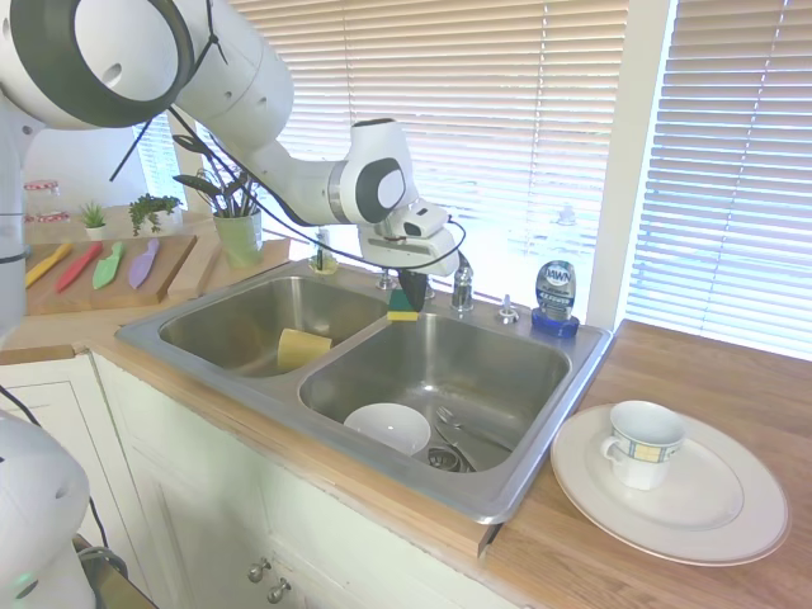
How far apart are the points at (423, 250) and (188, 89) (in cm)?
43.3
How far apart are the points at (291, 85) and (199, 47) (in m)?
0.11
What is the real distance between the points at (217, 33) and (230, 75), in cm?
3.4
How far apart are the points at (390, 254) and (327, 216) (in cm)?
17.6
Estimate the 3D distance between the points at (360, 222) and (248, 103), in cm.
25.1
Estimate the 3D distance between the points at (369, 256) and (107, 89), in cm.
59.7
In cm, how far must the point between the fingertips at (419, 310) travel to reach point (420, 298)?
3.4
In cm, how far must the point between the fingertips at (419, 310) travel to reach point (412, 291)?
5.2
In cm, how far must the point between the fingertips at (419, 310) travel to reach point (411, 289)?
5.4
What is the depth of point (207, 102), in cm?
46.8
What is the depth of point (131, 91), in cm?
33.6
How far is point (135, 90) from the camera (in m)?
0.34
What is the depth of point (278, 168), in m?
0.68
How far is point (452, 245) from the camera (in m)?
0.79
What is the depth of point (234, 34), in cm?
44.5
